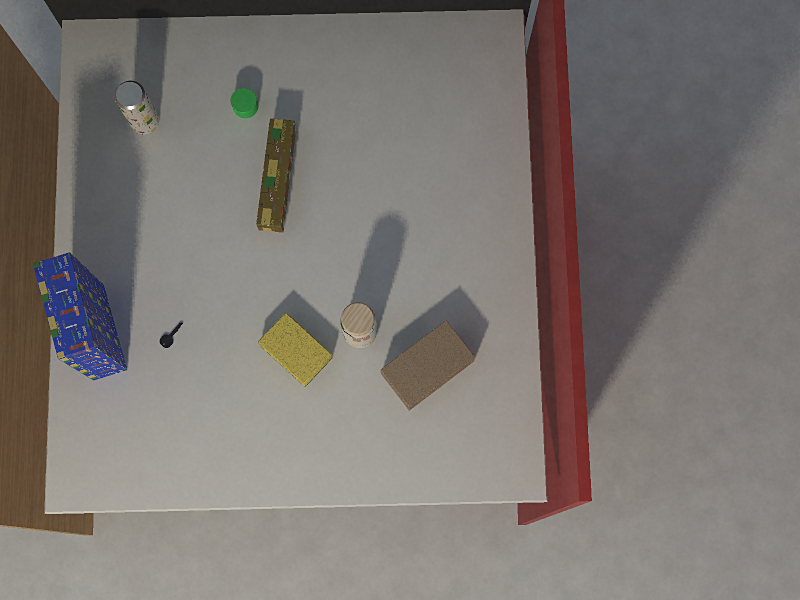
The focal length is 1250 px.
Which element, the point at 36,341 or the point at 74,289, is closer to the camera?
the point at 74,289

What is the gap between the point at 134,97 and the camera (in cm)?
214.4

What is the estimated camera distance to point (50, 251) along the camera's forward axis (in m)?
2.68

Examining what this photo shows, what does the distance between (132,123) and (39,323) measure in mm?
586

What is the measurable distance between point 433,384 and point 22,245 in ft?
3.02

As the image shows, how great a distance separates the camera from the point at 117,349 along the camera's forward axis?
7.032ft

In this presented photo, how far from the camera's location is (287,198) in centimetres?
224.1

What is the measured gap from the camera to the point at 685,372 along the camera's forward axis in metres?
3.07

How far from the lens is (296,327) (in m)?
2.16

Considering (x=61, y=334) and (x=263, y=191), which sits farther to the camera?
(x=263, y=191)

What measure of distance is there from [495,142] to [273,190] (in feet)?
1.35

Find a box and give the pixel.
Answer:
[79,317]

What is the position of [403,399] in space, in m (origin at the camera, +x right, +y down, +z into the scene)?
(0.006, 0.169, 2.118)

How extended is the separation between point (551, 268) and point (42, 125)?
1.15 metres

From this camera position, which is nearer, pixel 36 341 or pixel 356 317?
pixel 356 317

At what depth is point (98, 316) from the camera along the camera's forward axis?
206.1cm

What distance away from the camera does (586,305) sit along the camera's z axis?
10.202 ft

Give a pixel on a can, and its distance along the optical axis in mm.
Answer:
[136, 107], 2144 mm

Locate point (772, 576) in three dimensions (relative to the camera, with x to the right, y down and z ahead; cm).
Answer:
(88.6, 65.8, 296.9)
